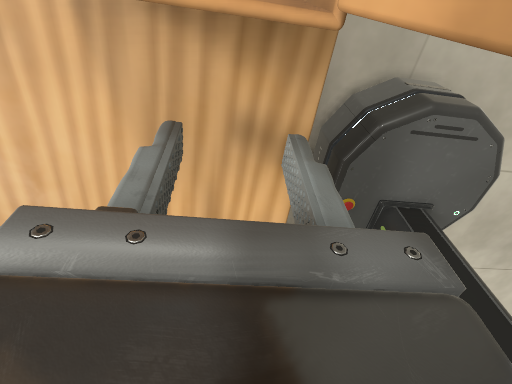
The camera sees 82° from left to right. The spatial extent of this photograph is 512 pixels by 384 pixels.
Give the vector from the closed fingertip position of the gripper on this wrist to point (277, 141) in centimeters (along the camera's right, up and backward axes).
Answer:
(2.7, 0.9, -4.5)

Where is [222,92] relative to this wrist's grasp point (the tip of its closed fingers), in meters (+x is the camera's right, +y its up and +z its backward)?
(-0.009, 0.036, -0.022)

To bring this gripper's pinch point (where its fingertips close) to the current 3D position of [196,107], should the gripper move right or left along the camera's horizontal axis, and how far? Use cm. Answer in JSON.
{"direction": "left", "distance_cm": 2.7}

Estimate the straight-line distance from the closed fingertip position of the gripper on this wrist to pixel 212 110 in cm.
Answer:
4.2

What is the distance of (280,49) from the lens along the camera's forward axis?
0.171 metres

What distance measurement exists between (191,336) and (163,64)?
162mm

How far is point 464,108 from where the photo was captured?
0.740m

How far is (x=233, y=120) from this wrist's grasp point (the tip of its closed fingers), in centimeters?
4.0

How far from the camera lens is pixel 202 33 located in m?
0.163

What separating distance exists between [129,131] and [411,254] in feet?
0.594

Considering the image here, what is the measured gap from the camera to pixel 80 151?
20.2cm

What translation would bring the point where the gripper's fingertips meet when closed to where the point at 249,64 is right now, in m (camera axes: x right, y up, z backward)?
(0.008, 0.050, -0.013)

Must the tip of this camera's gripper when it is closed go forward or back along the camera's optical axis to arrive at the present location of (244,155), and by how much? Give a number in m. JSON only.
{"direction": "forward", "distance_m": 0.050}

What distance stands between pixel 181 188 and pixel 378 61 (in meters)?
0.896

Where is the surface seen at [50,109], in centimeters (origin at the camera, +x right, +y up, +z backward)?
(-12.8, 5.2, -18.3)

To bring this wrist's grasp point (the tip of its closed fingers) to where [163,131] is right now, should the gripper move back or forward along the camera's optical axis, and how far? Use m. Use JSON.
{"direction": "back", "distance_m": 0.022}

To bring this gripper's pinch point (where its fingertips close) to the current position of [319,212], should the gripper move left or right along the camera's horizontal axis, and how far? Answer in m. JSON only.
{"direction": "right", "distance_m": 0.035}

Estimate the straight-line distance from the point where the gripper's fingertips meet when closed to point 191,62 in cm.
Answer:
5.7

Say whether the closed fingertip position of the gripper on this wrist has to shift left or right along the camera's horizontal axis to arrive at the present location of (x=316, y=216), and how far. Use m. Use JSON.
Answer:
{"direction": "right", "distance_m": 0.034}

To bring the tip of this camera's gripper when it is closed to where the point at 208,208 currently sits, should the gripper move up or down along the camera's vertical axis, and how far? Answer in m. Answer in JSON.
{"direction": "down", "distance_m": 0.040}
